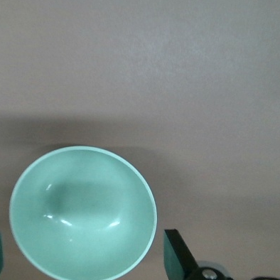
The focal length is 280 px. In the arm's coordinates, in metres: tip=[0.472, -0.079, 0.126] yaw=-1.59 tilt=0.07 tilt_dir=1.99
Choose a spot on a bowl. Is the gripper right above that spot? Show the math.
Bowl: at (82, 211)
Going straight down, the gripper lands at: (98, 174)
Error right in the picture ≈ -0.017 m
Error up in the picture ≈ -0.043 m
Picture right, in the arm's axes = (cos(yaw), sin(yaw)) = (cos(-1.59), sin(-1.59)) = (-0.019, -1.000)
Picture up, in the arm's axes = (-sin(yaw), cos(yaw)) = (1.000, -0.019)
Move = error right · picture right + error up · picture up = -0.017 · (-0.019, -1.000) + (-0.043) · (1.000, -0.019) = (-0.043, 0.018) m
Target = tip + move = (0.472, -0.079) + (-0.043, 0.018) = (0.429, -0.061) m
Length of the move = √((-0.043)² + 0.018²) = 0.047 m
Lined up (within 0.02 m)? 0.047 ≥ 0.02, so no
